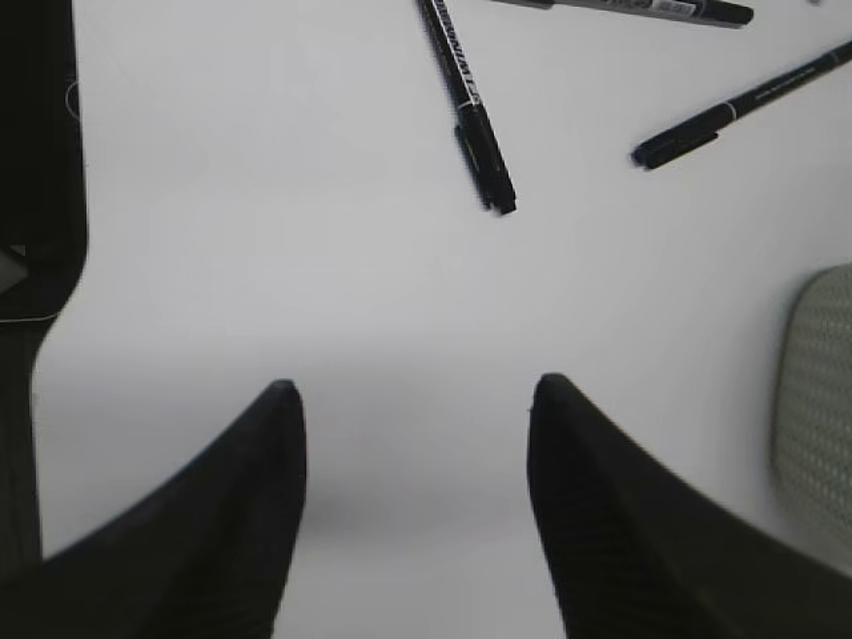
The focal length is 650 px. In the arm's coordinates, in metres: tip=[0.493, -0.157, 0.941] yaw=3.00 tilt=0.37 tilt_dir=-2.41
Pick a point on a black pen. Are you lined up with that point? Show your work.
Black pen: pixel (696, 132)
Going straight down, the gripper lands at: (323, 300)
Error right in the image: about 0.167 m
Error up in the image: about 0.071 m
Image right, in the arm's axes = (cos(yaw), sin(yaw)) = (cos(3.00), sin(3.00)) = (-0.990, 0.141)
Image up, in the arm's axes = (-sin(yaw), cos(yaw)) = (-0.141, -0.990)
Move = error right * image right + error up * image up = 0.167 * (-0.990, 0.141) + 0.071 * (-0.141, -0.990) = (-0.175, -0.047) m
Goal = tip + move = (0.493, -0.157) + (-0.175, -0.047) = (0.318, -0.204) m
Distance to move = sqrt((-0.175)^2 + (-0.047)^2) = 0.181 m
Lined up (within 0.02 m)? 0.181 >= 0.02, so no
